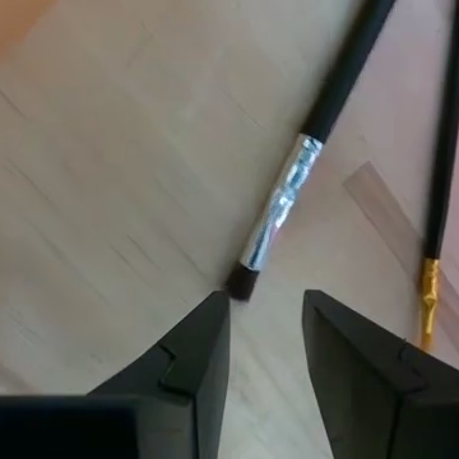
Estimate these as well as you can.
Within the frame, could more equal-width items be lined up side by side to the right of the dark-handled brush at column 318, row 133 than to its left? no
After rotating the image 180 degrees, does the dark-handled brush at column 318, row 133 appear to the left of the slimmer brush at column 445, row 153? no
